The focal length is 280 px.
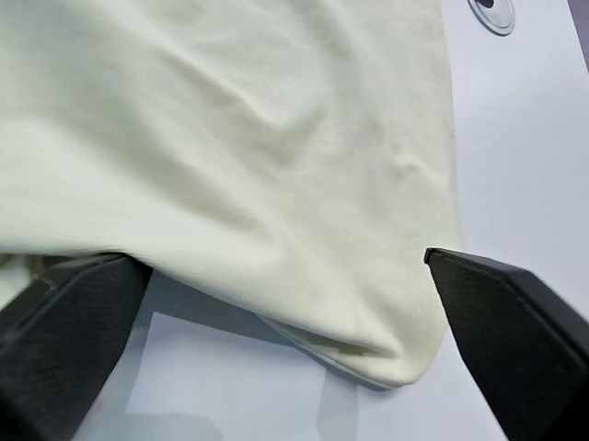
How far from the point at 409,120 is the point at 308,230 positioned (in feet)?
0.33

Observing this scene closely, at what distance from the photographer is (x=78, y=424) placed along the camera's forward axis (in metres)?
0.06

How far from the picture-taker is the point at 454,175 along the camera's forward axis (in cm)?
18.1

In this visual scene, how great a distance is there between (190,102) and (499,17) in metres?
0.29

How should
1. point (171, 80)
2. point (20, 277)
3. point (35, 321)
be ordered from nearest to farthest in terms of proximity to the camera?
point (35, 321)
point (20, 277)
point (171, 80)

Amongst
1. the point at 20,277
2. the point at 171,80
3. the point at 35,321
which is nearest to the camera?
the point at 35,321

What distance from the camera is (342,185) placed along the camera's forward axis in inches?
5.61

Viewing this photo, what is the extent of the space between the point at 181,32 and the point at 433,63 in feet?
0.54

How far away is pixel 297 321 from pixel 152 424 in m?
0.06

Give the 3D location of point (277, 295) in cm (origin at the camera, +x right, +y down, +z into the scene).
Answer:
(-0.7, 2.3, 10.8)

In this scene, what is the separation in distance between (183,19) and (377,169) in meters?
0.11

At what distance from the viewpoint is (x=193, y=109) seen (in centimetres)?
11.2

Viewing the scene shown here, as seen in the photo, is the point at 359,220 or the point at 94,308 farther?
the point at 359,220

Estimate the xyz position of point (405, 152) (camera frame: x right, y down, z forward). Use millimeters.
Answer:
(63, -48, 161)

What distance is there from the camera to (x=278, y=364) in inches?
4.79

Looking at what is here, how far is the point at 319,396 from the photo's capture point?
0.13 metres

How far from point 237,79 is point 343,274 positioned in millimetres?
101

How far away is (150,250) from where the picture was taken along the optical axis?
0.08 metres

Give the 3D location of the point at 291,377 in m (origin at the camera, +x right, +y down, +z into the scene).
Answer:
(-0.002, 0.062, 0.123)

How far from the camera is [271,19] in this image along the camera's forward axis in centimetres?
13.8

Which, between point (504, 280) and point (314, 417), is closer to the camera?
point (504, 280)

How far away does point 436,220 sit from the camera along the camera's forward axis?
16.6cm

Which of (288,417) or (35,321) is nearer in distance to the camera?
(35,321)
